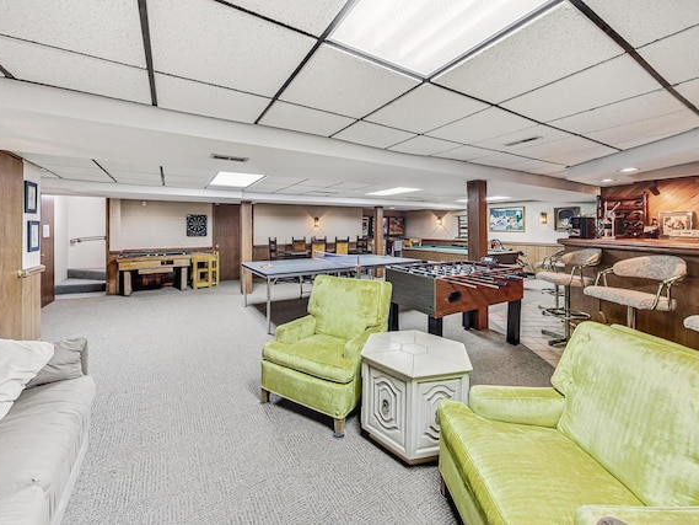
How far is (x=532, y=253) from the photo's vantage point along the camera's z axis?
10.5 meters

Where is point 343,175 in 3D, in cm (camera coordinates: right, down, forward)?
(-9, -120, 449)

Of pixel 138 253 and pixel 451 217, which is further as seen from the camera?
pixel 451 217

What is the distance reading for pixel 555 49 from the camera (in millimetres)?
1752

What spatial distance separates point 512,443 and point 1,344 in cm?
272

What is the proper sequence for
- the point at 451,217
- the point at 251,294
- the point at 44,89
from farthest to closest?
the point at 451,217 → the point at 251,294 → the point at 44,89

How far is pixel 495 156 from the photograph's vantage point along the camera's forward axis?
4172mm

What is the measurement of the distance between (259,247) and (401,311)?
5903mm

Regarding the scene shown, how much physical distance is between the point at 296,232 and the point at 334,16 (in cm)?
956

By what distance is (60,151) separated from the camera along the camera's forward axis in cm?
292

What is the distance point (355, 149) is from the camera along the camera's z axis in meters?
3.53

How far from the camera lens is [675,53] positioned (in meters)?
1.82

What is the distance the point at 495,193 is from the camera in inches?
259

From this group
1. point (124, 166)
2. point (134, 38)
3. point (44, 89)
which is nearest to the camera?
point (134, 38)

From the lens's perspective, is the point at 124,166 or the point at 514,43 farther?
the point at 124,166

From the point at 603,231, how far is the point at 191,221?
9.47 metres

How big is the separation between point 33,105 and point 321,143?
2151mm

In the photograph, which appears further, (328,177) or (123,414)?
(328,177)

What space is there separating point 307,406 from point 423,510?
101 cm

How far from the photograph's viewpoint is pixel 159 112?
2.44 metres

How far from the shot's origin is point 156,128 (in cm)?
244

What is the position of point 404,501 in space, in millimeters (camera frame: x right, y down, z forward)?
(285, 1248, 1728)

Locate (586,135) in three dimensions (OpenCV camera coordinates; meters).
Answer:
(2.35, -1.26, 3.36)
